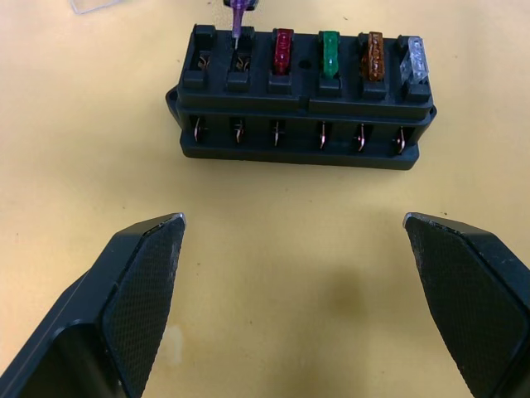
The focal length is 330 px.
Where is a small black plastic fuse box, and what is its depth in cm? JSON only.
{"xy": [238, 111], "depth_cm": 11.6}
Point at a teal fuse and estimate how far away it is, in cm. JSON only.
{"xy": [330, 37], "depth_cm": 11.7}
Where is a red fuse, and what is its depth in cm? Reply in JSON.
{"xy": [284, 35], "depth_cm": 11.6}
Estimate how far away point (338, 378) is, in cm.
9.8
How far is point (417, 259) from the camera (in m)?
0.09
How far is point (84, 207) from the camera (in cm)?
12.3
